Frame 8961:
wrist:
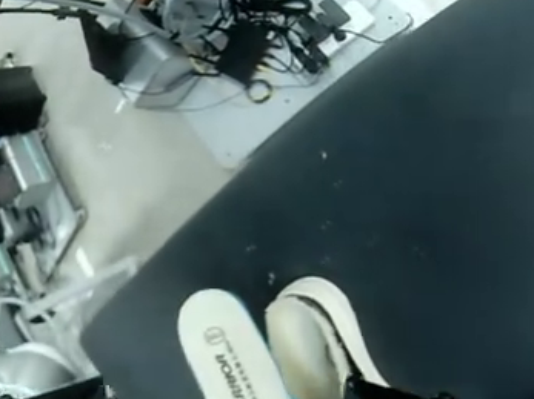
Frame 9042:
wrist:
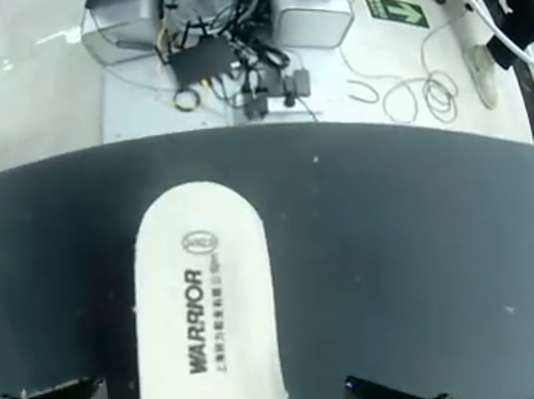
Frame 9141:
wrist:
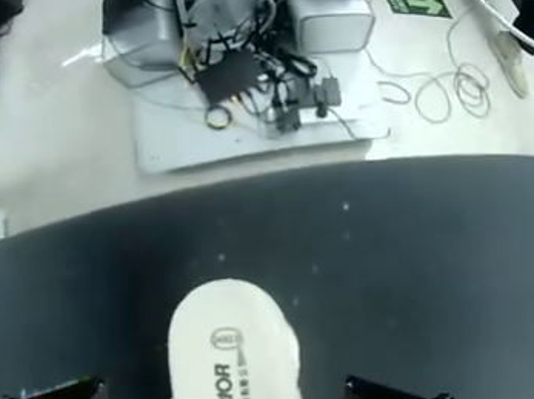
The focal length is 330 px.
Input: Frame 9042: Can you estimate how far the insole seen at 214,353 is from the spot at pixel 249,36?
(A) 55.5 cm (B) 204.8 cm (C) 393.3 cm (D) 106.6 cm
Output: D
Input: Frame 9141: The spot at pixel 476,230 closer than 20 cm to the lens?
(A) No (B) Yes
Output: A
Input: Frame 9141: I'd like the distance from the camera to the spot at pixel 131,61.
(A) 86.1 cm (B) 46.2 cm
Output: A
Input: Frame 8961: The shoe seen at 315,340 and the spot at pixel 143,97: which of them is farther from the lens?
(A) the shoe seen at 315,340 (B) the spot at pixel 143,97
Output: B
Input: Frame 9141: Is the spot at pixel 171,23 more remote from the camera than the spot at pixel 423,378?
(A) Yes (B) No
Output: A
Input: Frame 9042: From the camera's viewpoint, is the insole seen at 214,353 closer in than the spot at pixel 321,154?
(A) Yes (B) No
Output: A
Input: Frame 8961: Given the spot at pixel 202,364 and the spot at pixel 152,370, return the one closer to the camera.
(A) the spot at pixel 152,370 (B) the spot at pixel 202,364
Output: B
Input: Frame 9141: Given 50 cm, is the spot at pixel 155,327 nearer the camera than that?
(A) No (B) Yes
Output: B
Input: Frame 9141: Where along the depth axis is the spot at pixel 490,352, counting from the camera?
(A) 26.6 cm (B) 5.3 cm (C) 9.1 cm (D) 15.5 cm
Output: A
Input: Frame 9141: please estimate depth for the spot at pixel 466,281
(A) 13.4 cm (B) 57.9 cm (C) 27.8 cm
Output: C
